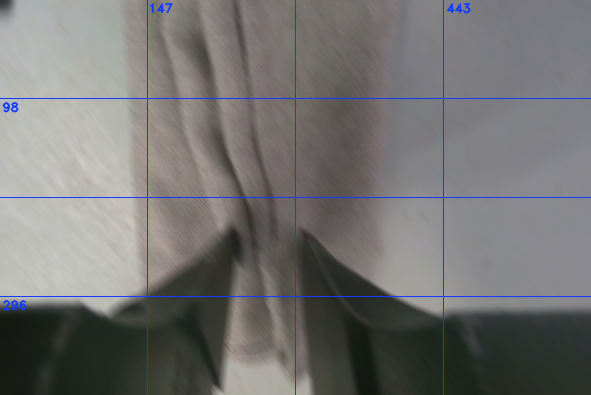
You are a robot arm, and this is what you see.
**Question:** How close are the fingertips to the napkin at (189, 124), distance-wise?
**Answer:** 55 mm.

